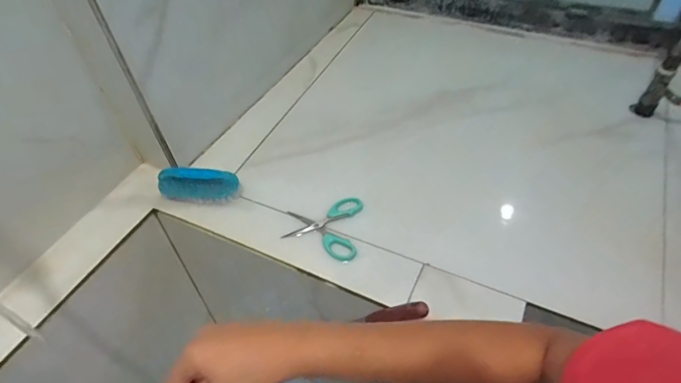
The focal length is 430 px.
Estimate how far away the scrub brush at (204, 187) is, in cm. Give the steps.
Edges: (158, 183), (240, 187)
Real size across the view ≈ 12.4 cm
Size in the image = √((240 − 158)² + (187 − 183)²) = 82 px
Depth = focal length × real size / size in the image = 430 × 12.4 / 82 = 65.0 cm
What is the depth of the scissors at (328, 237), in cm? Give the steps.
Edges: (286, 212), (359, 212)
Real size across the view ≈ 10.2 cm
Size in the image = 359 − 286 = 73 px
Depth = focal length × real size / size in the image = 430 × 10.2 / 73 = 60.1 cm
